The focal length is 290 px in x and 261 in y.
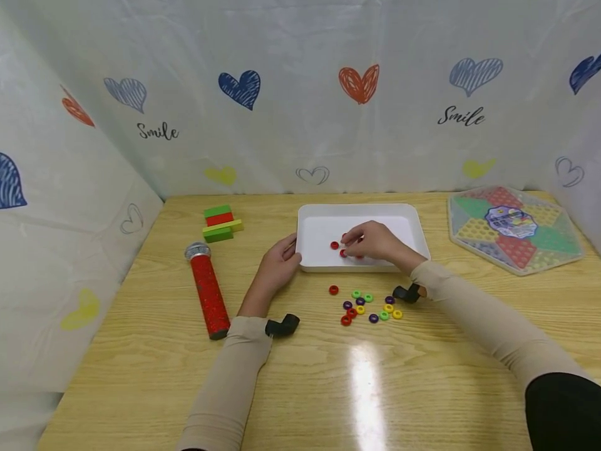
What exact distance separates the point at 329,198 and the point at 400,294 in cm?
34.3

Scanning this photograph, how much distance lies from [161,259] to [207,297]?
0.628 ft

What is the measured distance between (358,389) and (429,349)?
0.144 metres

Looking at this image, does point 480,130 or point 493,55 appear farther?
point 480,130

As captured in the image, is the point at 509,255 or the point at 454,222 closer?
the point at 509,255

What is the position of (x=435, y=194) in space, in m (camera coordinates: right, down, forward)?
(0.361, -0.093, 0.763)

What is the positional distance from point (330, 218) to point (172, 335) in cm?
40.5

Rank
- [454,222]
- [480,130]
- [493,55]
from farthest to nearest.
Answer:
[454,222] > [480,130] > [493,55]

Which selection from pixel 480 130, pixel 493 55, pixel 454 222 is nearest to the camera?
pixel 493 55

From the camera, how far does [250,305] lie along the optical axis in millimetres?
496

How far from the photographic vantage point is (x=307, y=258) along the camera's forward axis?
62.5cm

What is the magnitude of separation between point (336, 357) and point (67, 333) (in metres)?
0.434

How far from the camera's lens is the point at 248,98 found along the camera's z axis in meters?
0.539

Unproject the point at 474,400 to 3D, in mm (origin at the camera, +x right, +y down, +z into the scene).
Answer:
(265, 296, 432)

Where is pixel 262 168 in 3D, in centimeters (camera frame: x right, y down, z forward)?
(-9.0, -15.1, 70.2)

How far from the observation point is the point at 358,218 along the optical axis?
0.662m

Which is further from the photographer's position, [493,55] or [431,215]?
[431,215]

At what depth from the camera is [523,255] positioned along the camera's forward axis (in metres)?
0.590

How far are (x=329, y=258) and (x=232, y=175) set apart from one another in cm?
33.4

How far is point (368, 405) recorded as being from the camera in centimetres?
43.9

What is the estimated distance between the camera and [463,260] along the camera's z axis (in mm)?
601

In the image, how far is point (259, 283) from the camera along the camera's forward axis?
0.507 metres

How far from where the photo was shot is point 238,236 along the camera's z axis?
68.5 cm
